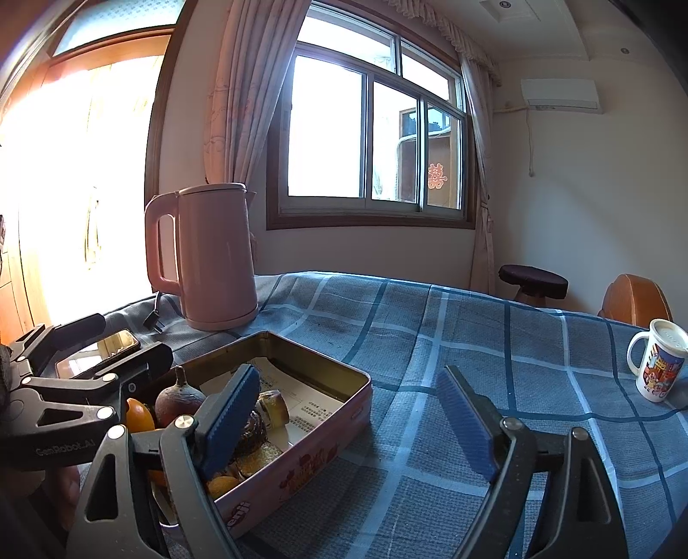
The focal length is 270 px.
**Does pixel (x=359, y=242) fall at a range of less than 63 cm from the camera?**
No

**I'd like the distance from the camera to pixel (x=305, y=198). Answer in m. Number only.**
1.242

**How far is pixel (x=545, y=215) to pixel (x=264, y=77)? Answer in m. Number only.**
2.323

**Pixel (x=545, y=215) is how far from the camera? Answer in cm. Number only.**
176.2

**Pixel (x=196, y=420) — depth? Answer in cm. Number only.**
7.2

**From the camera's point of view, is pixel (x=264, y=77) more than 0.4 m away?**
Yes

